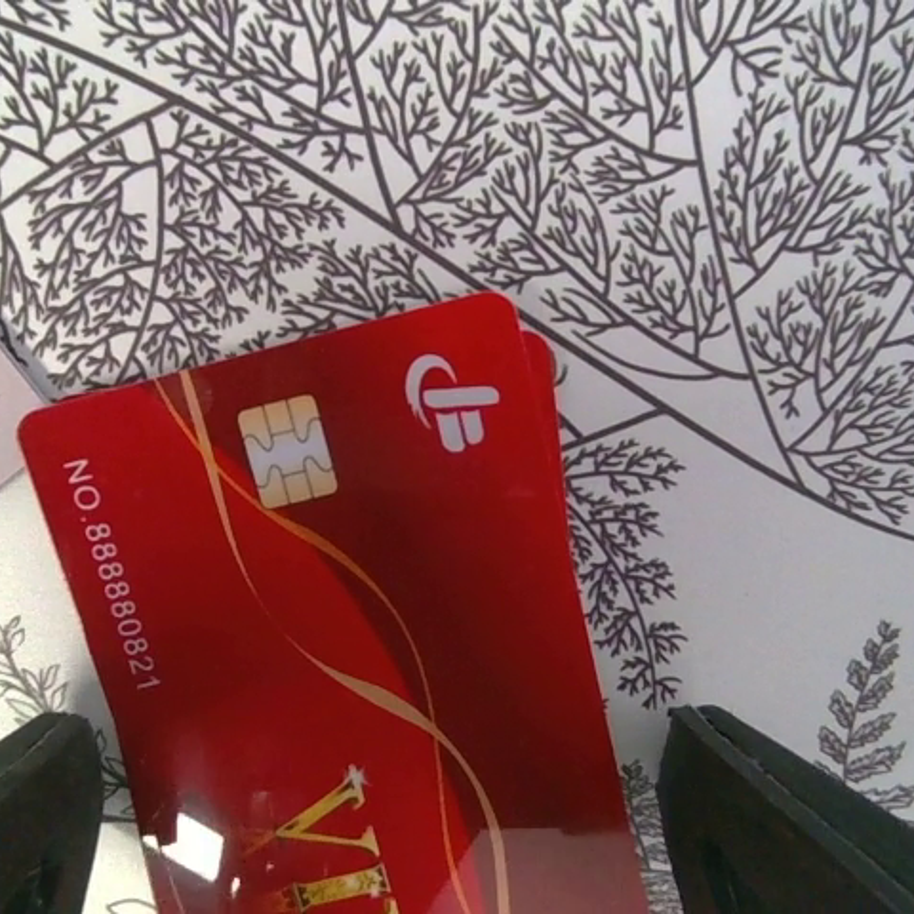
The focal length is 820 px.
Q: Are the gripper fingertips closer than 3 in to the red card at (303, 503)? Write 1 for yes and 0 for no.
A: 1
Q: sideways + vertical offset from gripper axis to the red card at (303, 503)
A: left: 0.4 in, up: 1.2 in
